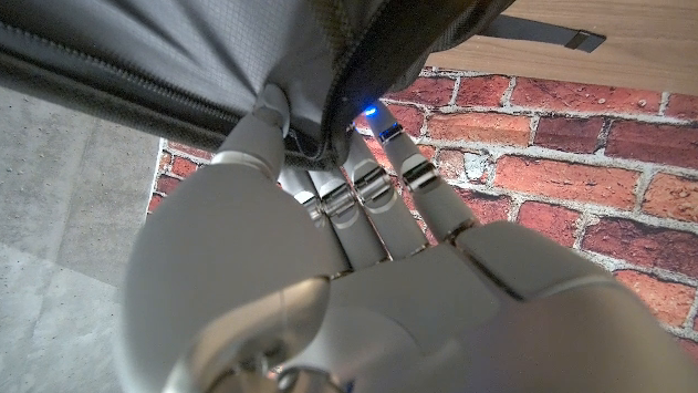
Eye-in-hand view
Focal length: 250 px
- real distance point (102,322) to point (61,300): 6.2 inches
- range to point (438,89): 20.4 inches
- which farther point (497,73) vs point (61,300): Point (61,300)
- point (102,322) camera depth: 31.8 inches
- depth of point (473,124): 18.8 inches
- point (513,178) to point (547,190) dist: 2.0 inches
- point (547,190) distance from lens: 16.6 inches
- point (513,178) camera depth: 17.4 inches
